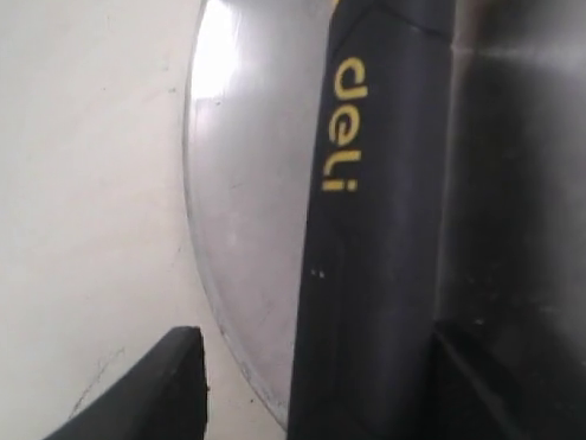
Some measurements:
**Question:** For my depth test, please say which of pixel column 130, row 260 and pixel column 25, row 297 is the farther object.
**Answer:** Comparing how far pixel column 130, row 260 and pixel column 25, row 297 are from the camera, the farther is pixel column 25, row 297.

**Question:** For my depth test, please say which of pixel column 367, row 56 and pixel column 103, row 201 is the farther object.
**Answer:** Comparing how far pixel column 367, row 56 and pixel column 103, row 201 are from the camera, the farther is pixel column 103, row 201.

